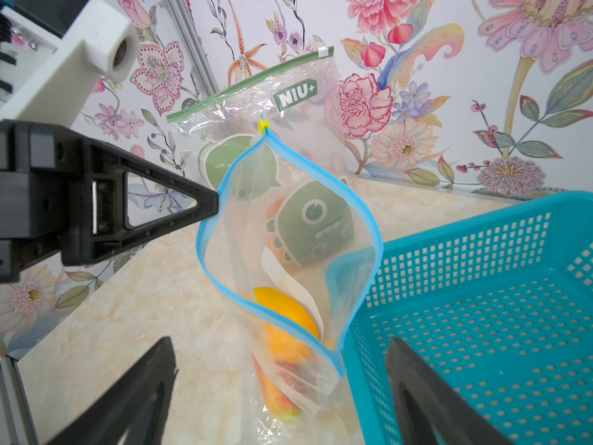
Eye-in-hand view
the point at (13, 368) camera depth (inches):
19
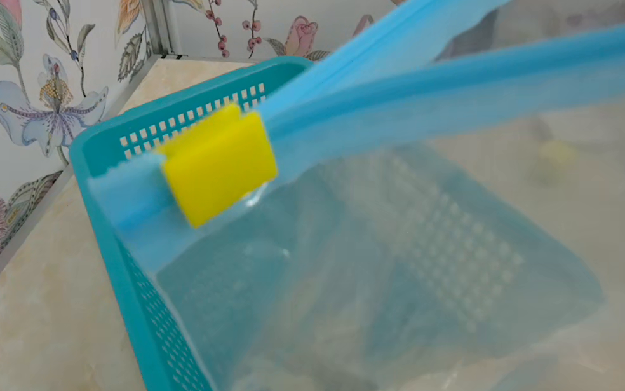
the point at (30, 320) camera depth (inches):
14
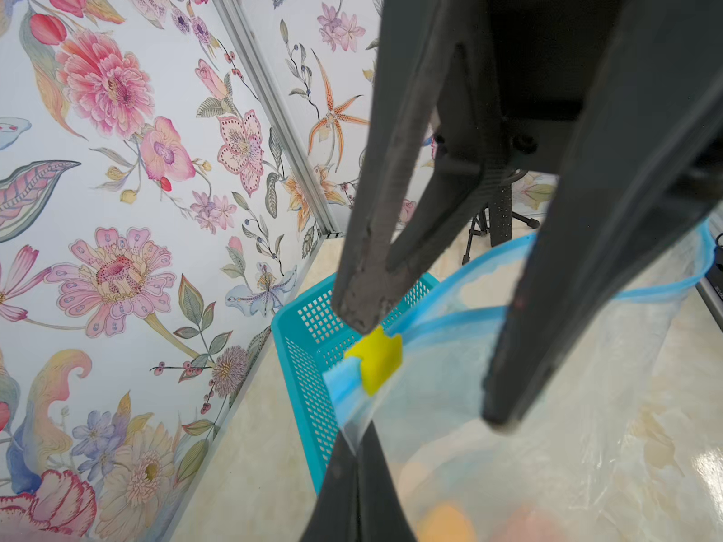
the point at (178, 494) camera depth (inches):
19
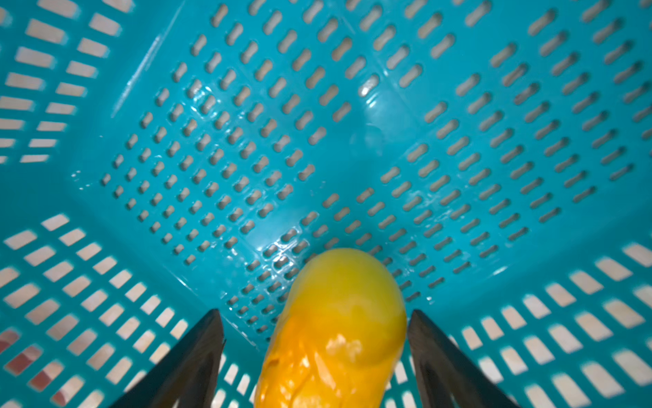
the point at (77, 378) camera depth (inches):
4
